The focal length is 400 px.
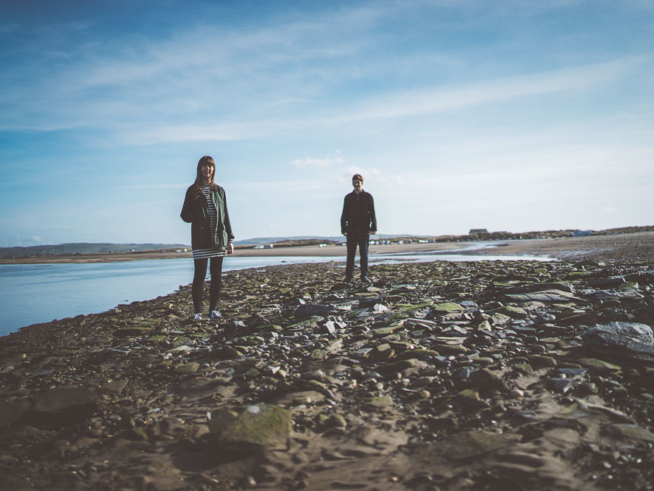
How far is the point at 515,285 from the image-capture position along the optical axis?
26.2ft

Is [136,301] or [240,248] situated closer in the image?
[136,301]

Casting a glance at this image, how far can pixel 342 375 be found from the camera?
428cm

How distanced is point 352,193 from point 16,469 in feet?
28.3

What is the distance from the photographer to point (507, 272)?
1206 cm

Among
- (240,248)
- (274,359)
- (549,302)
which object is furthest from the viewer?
(240,248)

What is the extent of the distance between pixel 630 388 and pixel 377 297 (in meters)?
5.15

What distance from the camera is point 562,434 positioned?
2.80 m

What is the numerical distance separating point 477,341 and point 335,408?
224cm

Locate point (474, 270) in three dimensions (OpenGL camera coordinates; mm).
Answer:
(5114, -872, -13704)

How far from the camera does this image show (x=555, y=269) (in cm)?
1266

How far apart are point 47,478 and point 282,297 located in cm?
733

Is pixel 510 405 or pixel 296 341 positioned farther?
pixel 296 341

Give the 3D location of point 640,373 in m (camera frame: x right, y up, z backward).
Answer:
(2.91, -1.19, -3.63)

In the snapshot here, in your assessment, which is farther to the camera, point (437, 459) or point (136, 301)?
point (136, 301)

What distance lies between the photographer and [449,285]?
942cm

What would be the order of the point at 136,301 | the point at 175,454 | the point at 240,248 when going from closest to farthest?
the point at 175,454 → the point at 136,301 → the point at 240,248

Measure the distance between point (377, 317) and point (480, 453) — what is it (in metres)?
3.91

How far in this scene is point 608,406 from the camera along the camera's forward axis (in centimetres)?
316

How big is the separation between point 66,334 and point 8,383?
10.3 ft

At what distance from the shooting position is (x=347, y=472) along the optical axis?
2.63m

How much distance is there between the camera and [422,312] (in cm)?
653

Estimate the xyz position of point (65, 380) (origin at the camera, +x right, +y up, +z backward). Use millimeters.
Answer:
(-3060, -1588, -4831)
